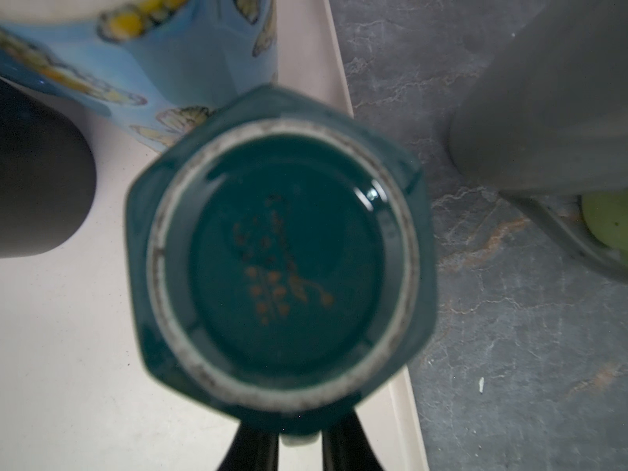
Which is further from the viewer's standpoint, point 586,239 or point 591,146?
point 586,239

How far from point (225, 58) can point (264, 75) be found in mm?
31

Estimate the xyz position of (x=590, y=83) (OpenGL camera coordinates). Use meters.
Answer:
(0.086, 0.044, -0.087)

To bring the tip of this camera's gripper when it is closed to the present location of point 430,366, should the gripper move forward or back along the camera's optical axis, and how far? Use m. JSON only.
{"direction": "forward", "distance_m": 0.077}

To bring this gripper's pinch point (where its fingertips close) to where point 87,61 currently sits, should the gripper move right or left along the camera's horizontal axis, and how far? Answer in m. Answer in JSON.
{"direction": "left", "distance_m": 0.043}

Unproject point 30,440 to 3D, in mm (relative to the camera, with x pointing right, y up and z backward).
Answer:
(-159, -108, -137)

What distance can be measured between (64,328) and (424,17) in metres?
0.28

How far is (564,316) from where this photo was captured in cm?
18.3

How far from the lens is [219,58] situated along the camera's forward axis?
0.07 m

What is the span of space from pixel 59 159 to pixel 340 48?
0.543 ft

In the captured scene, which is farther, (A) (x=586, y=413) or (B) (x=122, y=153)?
(A) (x=586, y=413)

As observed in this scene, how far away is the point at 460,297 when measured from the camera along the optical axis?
174 mm

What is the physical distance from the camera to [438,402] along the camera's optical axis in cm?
17.1

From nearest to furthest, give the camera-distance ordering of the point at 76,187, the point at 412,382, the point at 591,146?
1. the point at 591,146
2. the point at 76,187
3. the point at 412,382

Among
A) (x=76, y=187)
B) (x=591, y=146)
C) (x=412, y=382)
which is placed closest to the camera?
(x=591, y=146)

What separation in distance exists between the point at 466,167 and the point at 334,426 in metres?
0.15

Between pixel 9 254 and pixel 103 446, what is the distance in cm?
11.0

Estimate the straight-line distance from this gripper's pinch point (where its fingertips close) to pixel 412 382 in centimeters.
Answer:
10.8

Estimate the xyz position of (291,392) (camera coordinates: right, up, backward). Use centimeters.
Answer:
(-0.5, -3.2, -5.7)

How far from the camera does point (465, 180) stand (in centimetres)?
17.5

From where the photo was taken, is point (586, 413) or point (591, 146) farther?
point (586, 413)

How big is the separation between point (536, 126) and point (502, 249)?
91 mm

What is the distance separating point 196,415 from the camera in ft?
0.49

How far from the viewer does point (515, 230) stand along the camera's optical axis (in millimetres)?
179

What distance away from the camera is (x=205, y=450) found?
5.89 inches

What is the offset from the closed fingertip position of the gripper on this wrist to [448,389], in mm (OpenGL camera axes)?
(92, -41, -78)

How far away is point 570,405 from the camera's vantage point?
0.601ft
